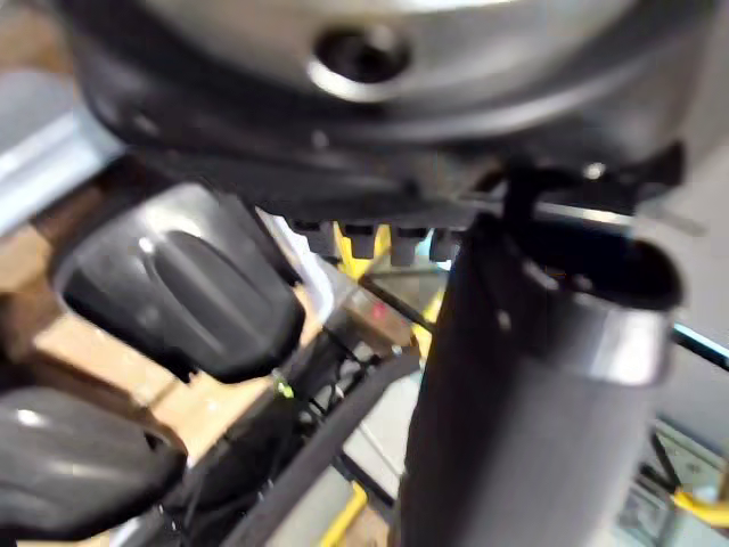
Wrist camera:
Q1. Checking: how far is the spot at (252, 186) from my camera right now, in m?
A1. 0.059 m

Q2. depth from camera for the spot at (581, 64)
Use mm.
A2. 38 mm

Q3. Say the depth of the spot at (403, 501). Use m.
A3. 0.073 m

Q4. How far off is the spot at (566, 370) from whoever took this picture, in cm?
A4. 4.2 cm

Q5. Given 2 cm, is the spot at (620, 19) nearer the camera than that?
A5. No

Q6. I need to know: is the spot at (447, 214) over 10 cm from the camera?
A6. No

